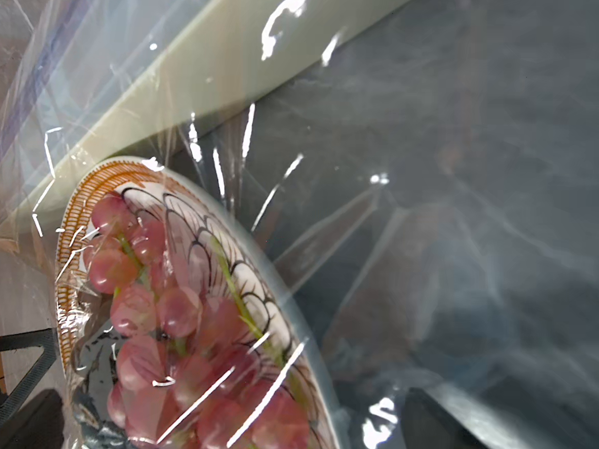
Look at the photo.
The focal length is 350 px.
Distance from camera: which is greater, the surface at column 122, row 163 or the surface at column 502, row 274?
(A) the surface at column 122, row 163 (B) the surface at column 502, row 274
A
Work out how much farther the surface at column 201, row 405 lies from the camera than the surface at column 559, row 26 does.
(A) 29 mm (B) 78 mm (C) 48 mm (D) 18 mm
A
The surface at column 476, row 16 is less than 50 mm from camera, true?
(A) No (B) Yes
A
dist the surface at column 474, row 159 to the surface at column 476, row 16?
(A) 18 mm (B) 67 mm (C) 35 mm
C
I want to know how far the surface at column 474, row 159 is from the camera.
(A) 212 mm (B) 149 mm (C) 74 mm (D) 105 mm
D
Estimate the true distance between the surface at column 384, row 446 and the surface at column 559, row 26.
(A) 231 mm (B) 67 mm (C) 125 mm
C
